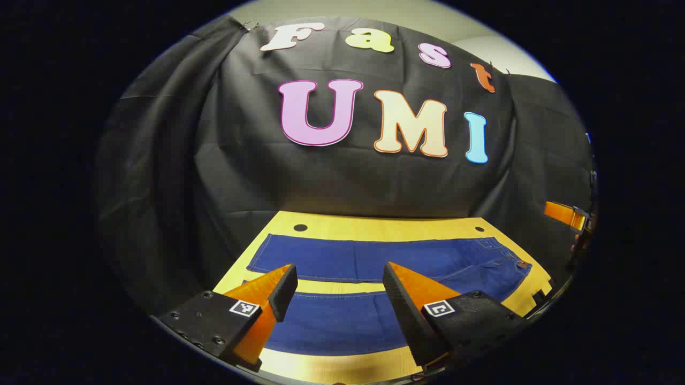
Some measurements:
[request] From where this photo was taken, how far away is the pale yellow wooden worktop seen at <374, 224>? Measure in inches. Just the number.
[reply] 25.5
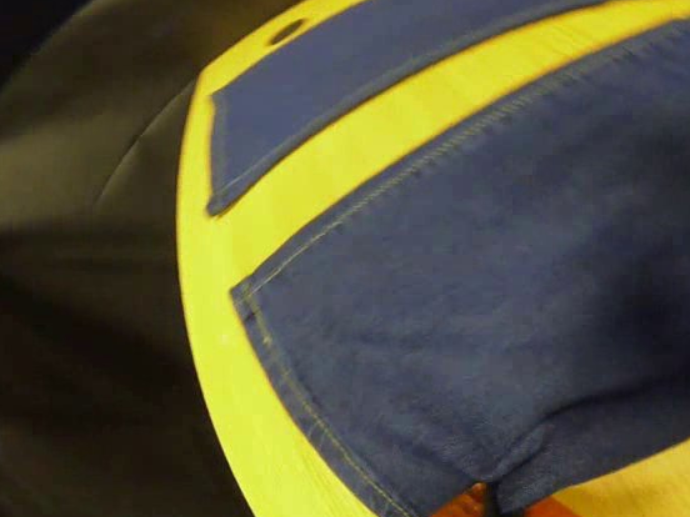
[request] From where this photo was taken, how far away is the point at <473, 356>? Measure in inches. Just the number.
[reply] 5.4
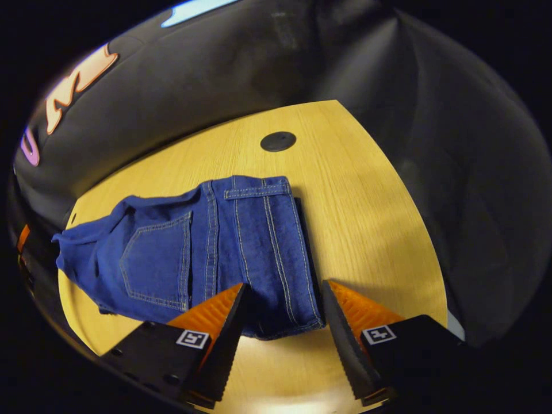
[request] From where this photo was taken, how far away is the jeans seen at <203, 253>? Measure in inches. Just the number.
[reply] 6.4
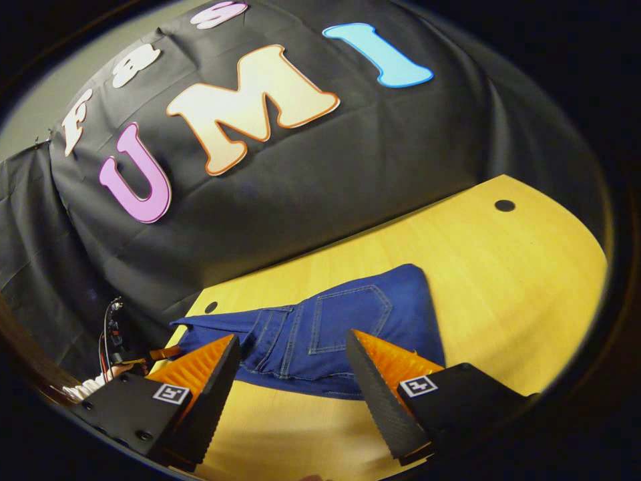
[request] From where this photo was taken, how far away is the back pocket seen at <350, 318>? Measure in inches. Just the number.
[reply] 10.7
